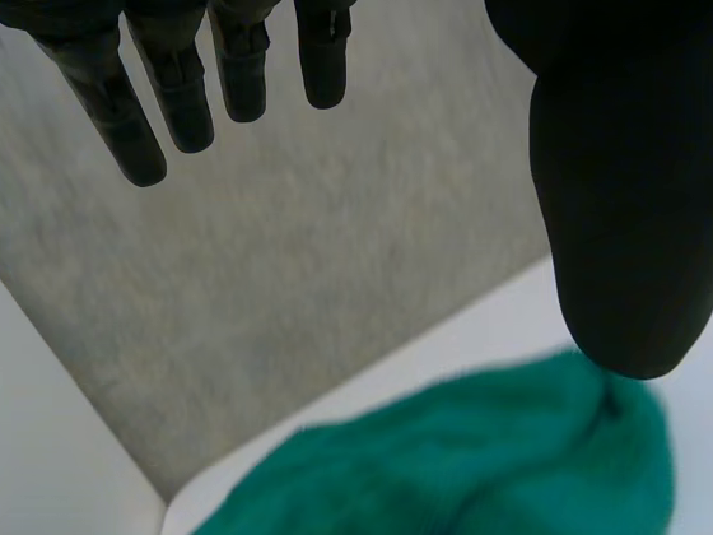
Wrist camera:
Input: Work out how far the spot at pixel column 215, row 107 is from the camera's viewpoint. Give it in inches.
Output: The camera is 20.1 in from the spot at pixel column 215, row 107.
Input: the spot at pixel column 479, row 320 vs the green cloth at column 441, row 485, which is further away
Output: It would be the spot at pixel column 479, row 320.
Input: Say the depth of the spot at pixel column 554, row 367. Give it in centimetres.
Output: Close to 32.0 cm.
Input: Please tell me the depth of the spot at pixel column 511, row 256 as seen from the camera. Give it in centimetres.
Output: The depth is 60.6 cm.
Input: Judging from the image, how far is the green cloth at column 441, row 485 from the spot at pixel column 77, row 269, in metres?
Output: It comes to 0.427 m.
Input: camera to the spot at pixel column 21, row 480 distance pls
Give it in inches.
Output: 13.4 in, roughly.
